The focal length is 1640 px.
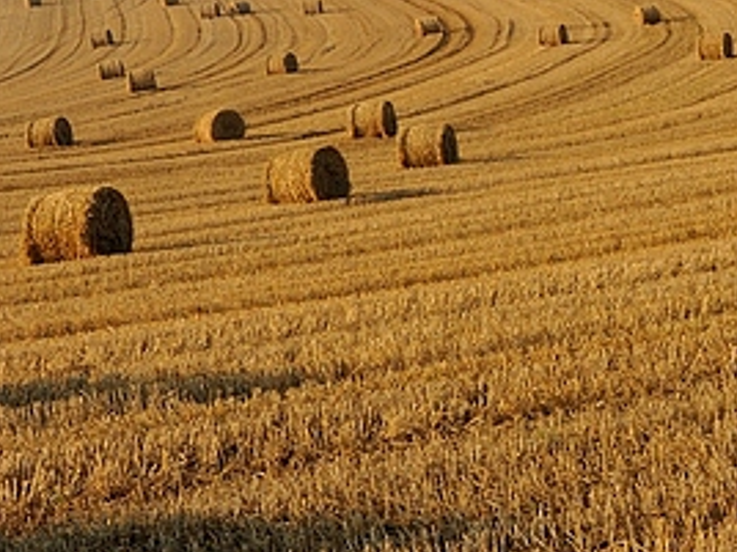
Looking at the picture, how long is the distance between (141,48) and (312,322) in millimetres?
34698

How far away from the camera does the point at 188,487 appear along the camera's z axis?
24.0ft

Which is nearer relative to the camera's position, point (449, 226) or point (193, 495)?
point (193, 495)

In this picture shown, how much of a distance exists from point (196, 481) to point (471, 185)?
46.5ft

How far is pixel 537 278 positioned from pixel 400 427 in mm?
5173

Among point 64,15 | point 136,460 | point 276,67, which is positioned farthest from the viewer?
point 64,15

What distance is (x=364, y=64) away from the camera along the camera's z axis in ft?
128

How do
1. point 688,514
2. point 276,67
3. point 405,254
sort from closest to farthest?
point 688,514 → point 405,254 → point 276,67

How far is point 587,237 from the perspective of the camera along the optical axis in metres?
15.5

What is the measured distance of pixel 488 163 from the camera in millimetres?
24142

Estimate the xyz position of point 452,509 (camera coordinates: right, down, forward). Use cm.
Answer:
(34, 92, 649)

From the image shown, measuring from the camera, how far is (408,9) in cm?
4679

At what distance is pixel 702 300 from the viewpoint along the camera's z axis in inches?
438

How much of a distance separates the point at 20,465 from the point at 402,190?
14.0m

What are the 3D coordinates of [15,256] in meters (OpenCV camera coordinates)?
(-3.75, -0.21, 17.65)

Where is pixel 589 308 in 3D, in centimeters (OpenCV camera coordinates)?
(151, 22, 1110)

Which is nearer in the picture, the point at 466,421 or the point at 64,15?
the point at 466,421

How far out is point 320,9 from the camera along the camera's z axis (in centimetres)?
4805

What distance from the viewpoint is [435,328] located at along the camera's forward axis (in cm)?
1074

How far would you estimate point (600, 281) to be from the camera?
1250cm

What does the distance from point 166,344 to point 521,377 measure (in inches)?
116

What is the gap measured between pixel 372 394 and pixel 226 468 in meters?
1.39

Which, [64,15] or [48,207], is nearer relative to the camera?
[48,207]
